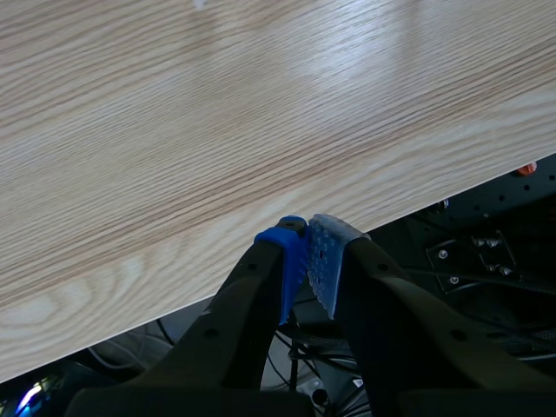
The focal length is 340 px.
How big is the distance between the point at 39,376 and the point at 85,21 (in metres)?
0.887

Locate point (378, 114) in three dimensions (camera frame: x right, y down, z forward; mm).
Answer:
(51, -52, 177)

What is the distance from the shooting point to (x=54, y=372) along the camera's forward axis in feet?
2.590

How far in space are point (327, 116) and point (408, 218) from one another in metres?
0.249

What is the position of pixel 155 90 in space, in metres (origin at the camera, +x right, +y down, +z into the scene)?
(-0.068, -0.068, 0.185)

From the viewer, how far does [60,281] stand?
0.180 metres

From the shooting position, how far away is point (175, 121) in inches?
7.20

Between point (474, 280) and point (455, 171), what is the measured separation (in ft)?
0.799

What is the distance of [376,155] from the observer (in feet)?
0.575

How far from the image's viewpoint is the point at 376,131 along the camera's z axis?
0.176 meters

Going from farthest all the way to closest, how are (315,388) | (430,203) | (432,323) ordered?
(315,388) > (430,203) > (432,323)

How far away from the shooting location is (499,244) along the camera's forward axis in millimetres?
337

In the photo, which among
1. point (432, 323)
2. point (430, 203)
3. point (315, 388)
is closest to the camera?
point (432, 323)

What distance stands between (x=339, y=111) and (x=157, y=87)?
0.099m

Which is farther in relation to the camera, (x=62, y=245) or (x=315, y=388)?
(x=315, y=388)

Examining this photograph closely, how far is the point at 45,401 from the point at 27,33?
2.884 feet

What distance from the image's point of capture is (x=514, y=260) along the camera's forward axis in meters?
0.324

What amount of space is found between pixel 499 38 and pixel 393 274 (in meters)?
0.165

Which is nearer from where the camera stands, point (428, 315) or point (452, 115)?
point (428, 315)

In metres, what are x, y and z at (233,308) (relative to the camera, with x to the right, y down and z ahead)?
(-0.010, 0.020, 0.073)

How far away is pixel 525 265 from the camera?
1.059 feet

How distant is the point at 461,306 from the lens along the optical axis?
0.379 m

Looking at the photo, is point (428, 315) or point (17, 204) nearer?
point (428, 315)
